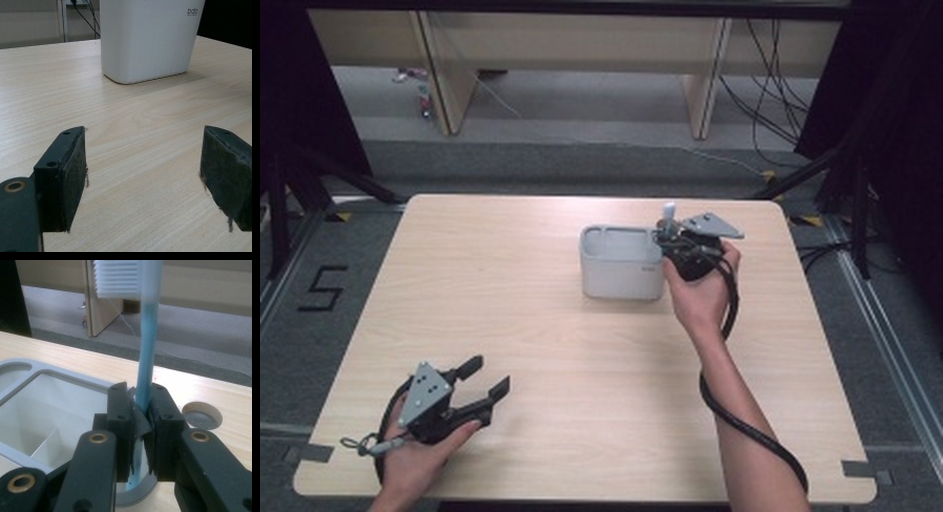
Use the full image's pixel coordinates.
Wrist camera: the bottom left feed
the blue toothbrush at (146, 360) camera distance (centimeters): 8.5
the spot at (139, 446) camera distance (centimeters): 8.6
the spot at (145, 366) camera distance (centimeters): 8.6
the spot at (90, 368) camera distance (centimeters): 36.4
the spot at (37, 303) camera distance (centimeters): 222.2
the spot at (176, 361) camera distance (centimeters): 151.8
